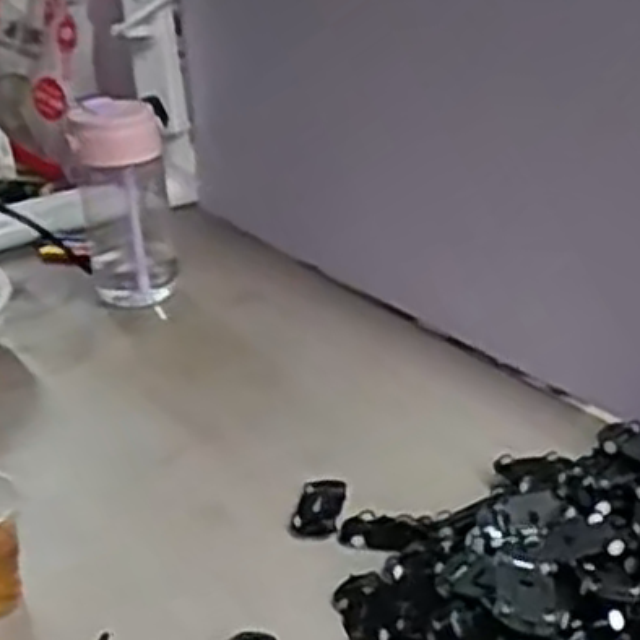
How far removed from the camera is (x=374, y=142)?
4.133 feet

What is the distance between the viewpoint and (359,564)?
2.271ft

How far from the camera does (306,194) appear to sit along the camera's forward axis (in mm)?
1382

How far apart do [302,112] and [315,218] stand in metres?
0.210

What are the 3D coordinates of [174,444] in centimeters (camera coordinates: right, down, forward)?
(-11.3, 9.7, 88.6)

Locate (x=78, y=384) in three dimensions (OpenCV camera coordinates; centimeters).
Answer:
(-20.1, 5.4, 96.0)

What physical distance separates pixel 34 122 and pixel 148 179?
16.02 inches

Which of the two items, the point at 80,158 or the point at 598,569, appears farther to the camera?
the point at 80,158

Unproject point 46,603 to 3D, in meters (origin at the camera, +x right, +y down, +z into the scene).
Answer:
(-0.170, 0.176, 0.703)

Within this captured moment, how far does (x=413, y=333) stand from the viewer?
979mm

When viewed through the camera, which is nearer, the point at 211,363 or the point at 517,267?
the point at 211,363

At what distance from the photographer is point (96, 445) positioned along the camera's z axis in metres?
0.892

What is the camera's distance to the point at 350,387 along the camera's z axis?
884mm

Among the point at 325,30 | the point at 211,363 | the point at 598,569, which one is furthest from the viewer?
the point at 325,30

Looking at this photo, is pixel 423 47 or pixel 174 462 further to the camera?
pixel 423 47

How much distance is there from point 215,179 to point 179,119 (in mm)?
169

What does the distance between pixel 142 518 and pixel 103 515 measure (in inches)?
1.30

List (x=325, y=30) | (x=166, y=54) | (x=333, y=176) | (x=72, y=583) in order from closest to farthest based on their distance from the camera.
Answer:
(x=72, y=583) → (x=325, y=30) → (x=166, y=54) → (x=333, y=176)

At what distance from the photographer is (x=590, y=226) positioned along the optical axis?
4.549 ft

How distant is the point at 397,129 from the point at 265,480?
1.774ft

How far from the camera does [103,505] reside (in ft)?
2.711

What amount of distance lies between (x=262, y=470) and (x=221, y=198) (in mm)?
643

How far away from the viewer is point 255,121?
126.2 centimetres
